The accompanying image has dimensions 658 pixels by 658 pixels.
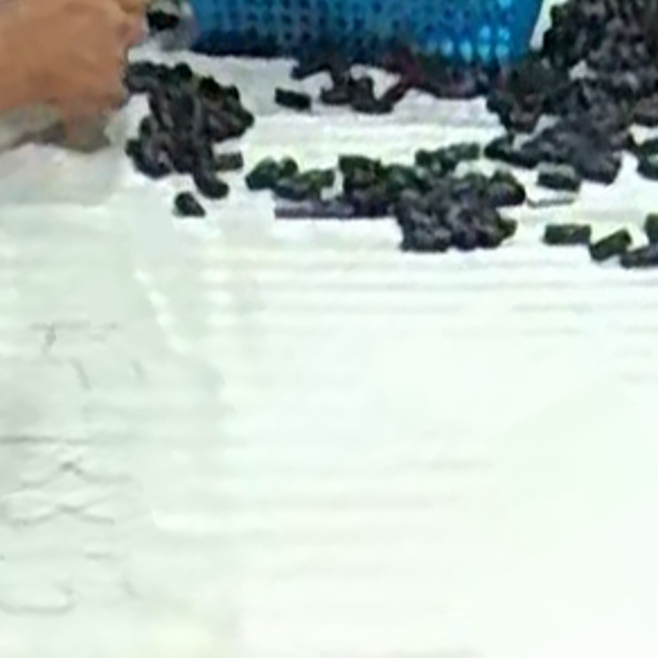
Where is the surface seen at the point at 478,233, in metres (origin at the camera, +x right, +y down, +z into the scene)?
(0.087, -0.056, 0.925)

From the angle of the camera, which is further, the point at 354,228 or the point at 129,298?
the point at 354,228

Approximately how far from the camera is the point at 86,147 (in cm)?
106.9

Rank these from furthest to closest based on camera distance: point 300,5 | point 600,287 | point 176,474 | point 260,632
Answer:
point 300,5, point 600,287, point 176,474, point 260,632

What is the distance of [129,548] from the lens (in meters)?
0.661

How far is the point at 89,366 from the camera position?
777mm

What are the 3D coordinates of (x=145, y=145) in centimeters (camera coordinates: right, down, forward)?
(-11.8, -11.7, 103.9)

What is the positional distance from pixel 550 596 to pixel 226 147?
0.503 meters

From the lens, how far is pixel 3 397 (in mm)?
751

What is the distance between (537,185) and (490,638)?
0.453 meters

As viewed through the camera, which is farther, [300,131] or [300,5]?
[300,5]

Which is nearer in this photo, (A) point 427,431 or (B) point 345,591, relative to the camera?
(B) point 345,591

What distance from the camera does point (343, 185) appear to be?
99.0 cm

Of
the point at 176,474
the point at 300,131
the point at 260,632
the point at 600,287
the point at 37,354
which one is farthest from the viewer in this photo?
the point at 300,131

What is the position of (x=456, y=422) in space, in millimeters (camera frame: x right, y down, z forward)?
(61, 45, 755)

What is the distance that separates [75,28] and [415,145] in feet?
0.747

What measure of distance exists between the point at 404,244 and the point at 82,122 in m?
0.256

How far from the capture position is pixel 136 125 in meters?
1.052

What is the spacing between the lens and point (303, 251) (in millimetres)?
914

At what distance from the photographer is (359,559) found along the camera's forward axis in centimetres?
65.7

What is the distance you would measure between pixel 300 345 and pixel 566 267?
0.171 m

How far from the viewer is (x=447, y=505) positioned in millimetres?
688

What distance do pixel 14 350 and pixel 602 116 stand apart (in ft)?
1.570
